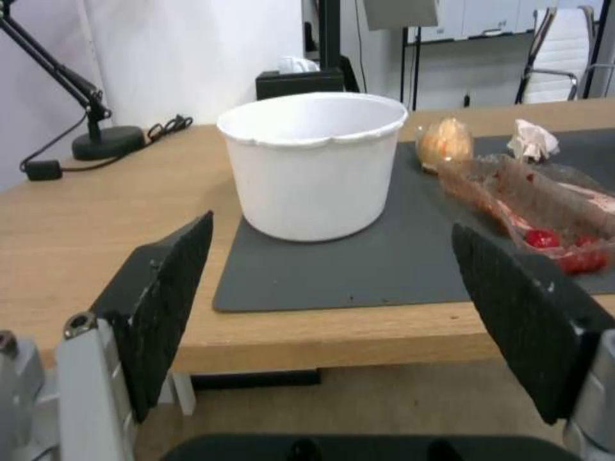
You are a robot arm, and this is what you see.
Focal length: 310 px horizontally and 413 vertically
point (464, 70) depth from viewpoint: 284 centimetres
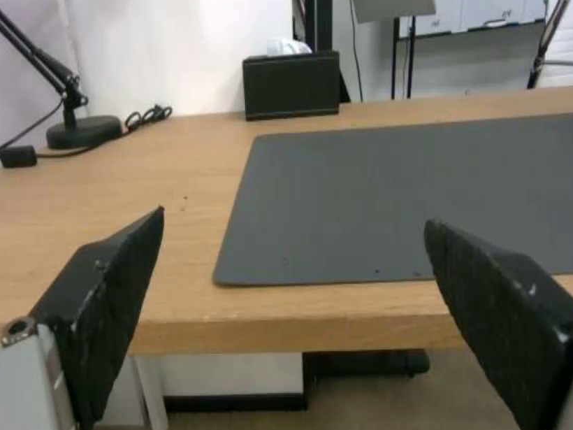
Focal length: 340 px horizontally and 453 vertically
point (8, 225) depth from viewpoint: 38 centimetres
